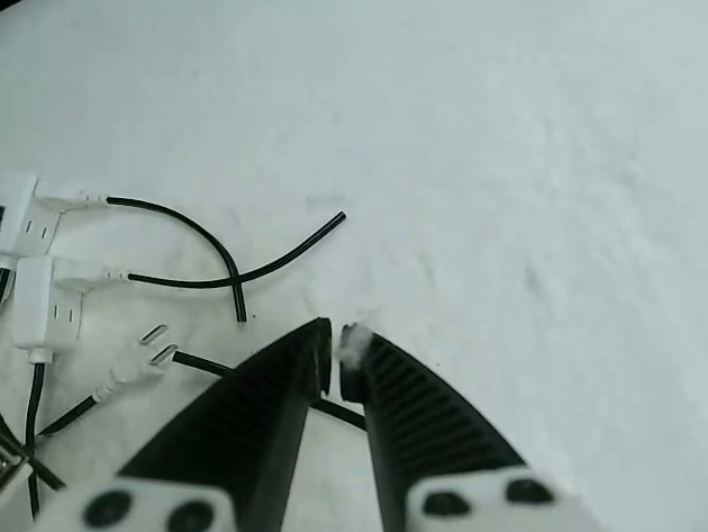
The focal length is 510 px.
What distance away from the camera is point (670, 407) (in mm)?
186

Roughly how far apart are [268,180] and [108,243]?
0.103 meters

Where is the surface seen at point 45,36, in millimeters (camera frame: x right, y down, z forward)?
(-217, -162, 362)

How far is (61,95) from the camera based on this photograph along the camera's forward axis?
339 millimetres

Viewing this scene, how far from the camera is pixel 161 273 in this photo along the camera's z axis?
0.906 feet

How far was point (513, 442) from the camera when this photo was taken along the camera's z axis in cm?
20.0

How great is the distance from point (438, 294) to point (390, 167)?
6.8cm

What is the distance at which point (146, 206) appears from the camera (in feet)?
0.945

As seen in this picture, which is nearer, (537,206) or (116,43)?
(537,206)

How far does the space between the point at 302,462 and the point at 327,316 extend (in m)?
0.066

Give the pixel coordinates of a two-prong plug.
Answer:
(135, 358)

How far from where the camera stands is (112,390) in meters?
0.266

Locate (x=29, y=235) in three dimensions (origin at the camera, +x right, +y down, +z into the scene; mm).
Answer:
(-184, -17, 294)

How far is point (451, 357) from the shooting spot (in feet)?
0.709

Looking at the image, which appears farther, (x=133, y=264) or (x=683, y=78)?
(x=133, y=264)

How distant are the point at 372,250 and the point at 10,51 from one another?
0.324m

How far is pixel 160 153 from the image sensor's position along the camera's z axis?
29.8 cm

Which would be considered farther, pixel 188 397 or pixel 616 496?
pixel 188 397
